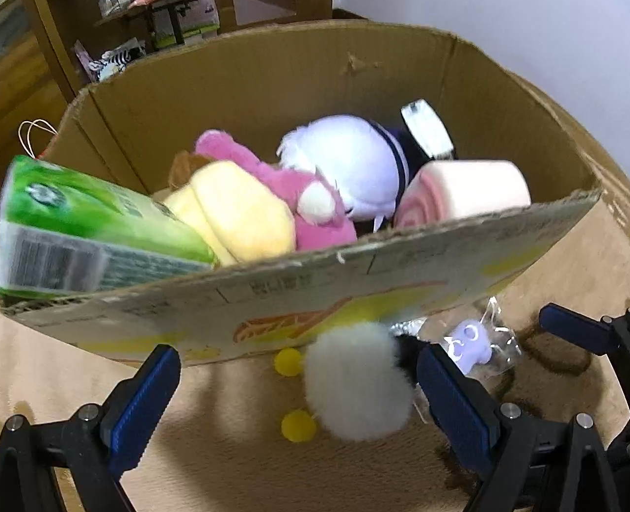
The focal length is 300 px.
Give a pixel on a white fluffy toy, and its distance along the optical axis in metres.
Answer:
(355, 380), 0.115 metres

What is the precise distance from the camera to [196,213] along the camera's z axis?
106mm

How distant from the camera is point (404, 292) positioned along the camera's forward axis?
11.2cm

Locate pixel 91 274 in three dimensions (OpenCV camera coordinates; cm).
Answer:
(-6.0, 0.5, 6.5)

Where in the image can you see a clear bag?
(468, 340)

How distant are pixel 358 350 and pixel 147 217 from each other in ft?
0.310

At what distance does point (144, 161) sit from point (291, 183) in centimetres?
12.3

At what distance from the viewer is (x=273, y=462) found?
13.2 cm

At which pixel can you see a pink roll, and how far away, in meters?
[465,188], 0.113 meters

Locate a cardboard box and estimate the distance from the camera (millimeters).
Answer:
(353,282), 87 millimeters

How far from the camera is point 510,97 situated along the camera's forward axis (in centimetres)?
12.8

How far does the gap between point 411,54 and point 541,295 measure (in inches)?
7.34

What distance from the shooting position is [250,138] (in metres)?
0.195

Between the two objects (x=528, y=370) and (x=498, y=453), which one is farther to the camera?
(x=528, y=370)

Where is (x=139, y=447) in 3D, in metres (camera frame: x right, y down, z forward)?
(-0.049, 0.054, 0.062)

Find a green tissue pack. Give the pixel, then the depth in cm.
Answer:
(83, 232), 6.0 cm

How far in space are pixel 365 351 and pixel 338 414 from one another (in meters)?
0.029

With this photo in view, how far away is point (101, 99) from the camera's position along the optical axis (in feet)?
0.425

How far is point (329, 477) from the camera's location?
0.128m

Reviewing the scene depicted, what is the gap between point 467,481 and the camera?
121mm

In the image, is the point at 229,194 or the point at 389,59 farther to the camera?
the point at 389,59

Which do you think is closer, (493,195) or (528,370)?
(493,195)
